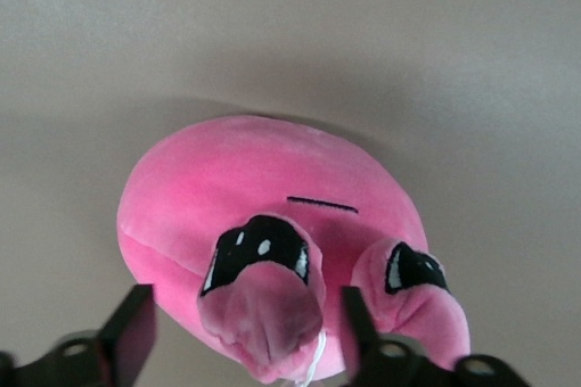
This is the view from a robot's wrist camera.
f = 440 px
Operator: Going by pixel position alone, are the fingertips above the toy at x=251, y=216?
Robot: no
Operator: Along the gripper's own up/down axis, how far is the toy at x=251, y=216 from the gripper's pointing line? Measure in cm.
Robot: up by 3.4 centimeters
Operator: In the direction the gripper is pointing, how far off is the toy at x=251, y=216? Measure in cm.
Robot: 2.6 centimeters
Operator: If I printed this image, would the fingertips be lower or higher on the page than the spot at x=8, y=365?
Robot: higher
